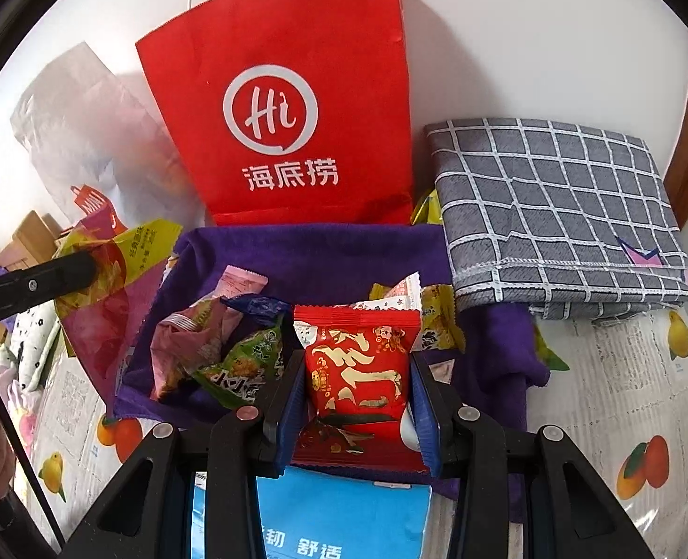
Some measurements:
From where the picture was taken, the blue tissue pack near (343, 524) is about 10.0 cm away.
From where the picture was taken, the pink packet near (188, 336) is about 19.4 cm away.
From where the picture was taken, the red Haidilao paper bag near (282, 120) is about 20.6 cm away.
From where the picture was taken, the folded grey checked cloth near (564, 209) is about 21.5 cm away.
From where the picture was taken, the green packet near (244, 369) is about 17.9 cm away.
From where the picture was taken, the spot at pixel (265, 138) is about 22.2 cm away.
